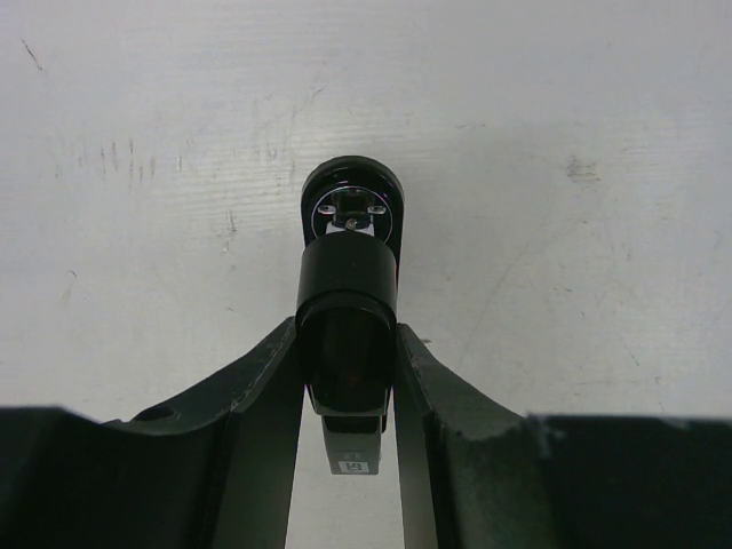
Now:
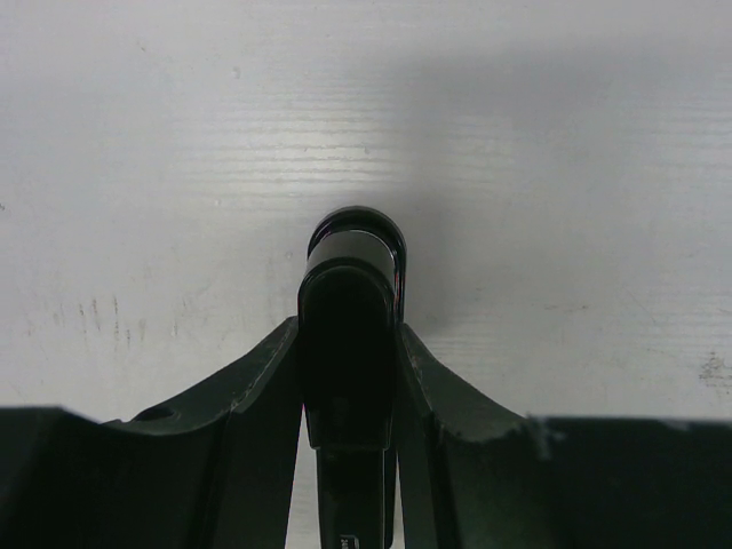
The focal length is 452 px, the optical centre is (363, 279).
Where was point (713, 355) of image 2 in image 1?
[574, 157]
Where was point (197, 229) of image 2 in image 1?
[198, 79]
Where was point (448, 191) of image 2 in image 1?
[382, 41]
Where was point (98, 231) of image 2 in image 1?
[120, 84]
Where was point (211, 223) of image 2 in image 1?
[209, 73]
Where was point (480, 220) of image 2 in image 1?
[406, 62]
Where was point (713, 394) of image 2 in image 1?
[578, 188]
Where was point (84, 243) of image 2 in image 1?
[107, 95]
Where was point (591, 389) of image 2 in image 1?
[495, 190]
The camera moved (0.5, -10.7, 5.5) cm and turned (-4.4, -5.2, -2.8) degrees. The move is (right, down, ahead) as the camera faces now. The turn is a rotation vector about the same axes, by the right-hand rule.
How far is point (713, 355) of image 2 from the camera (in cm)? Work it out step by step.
Same point in image 1: (574, 157)
Lens distortion: small
Corrected for the turn = (574, 157) rotated by (4.4, 5.2, 2.8) degrees = (639, 124)
Shift in y = 124 - 355 = -231 px
Pixels from centre = 124 - 279 = -155 px
Depth = (focal length · move down - pixels from centre · move ahead) / shift = (452 · (-10.7) - (-155) · 5.5) / (-231) = (-4836.4 - (-852.5)) / (-231) = -3983.9 / (-231) = 17.2 cm
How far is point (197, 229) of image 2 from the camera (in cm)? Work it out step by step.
Same point in image 1: (198, 79)
Lens distortion: small
Corrected for the turn = (198, 79) rotated by (4.4, 5.2, 2.8) degrees = (249, 35)
Shift in y = 35 - 229 = -194 px
Pixels from centre = 35 - 279 = -244 px
Depth = (focal length · move down - pixels from centre · move ahead) / shift = (452 · (-10.7) - (-244) · 5.5) / (-194) = (-4836.4 - (-1342)) / (-194) = -3494.4 / (-194) = 18.0 cm
